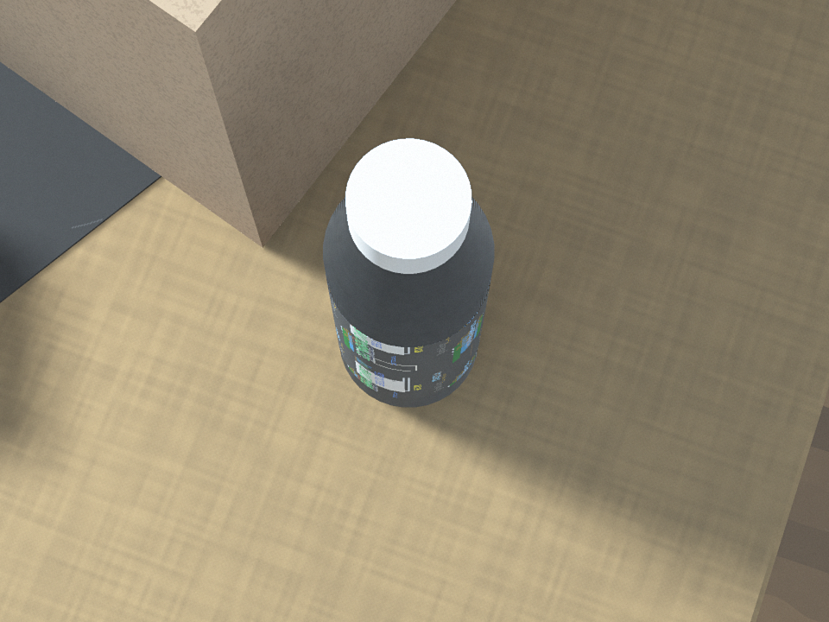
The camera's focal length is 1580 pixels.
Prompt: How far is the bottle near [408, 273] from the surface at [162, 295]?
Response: 15.8 cm

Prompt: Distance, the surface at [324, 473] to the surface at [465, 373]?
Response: 5.5 cm

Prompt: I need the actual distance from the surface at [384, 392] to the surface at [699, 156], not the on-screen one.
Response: 13.6 cm

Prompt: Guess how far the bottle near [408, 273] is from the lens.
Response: 38.5 cm

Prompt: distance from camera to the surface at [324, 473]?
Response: 50.5 cm

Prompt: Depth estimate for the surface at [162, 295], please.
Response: 52.0 cm

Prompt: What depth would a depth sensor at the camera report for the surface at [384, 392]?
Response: 49.3 cm

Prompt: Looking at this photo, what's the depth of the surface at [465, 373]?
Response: 50.3 cm

